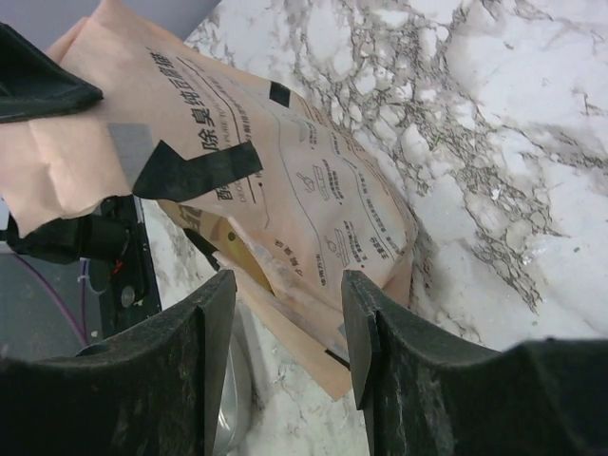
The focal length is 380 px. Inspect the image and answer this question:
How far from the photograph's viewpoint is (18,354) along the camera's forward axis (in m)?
0.67

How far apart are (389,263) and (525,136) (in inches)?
6.24

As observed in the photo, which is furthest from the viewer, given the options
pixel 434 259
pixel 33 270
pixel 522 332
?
pixel 33 270

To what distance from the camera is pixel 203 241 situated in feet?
0.59

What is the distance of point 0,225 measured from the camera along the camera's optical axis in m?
0.41

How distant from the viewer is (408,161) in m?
0.34

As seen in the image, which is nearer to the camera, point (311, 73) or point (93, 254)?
point (311, 73)

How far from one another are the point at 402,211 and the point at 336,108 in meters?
0.16

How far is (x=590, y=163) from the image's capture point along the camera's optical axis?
0.857 feet

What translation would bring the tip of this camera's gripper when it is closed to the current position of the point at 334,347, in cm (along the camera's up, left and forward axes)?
(-3.5, -2.0, 2.1)

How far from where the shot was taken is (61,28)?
0.54 metres

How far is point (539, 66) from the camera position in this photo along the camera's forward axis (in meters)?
0.29

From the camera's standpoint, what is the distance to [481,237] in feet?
0.96

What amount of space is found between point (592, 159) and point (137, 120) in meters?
0.29

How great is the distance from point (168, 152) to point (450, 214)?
0.23m

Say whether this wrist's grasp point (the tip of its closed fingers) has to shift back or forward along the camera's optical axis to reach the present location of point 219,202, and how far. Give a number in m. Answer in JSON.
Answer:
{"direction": "forward", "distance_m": 0.022}

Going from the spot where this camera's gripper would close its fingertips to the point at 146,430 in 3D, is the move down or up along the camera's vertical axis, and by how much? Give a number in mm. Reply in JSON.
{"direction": "down", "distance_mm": 17}

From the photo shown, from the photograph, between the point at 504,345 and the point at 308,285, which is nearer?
the point at 308,285

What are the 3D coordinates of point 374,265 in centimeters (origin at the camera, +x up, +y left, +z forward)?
(-2.2, -4.2, 22.7)

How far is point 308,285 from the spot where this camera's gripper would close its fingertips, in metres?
0.03

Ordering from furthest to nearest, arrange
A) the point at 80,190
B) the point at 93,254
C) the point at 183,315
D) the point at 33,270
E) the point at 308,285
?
the point at 33,270 → the point at 93,254 → the point at 308,285 → the point at 80,190 → the point at 183,315

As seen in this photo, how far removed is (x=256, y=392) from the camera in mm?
377

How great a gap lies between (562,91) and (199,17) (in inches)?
20.23

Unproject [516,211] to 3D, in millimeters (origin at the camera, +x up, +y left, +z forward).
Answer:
(14, -159, 281)

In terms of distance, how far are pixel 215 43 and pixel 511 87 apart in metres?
0.41

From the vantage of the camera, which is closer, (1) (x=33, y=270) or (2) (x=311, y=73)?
(2) (x=311, y=73)

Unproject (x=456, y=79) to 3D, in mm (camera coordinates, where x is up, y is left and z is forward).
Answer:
(132, -133, 327)
